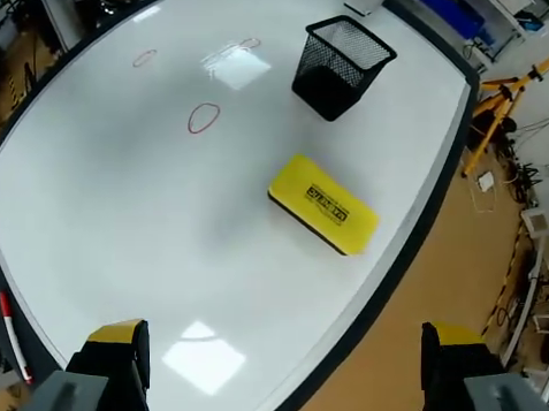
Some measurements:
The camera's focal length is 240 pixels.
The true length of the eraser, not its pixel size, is 11 cm.
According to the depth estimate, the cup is 19 cm from the camera.
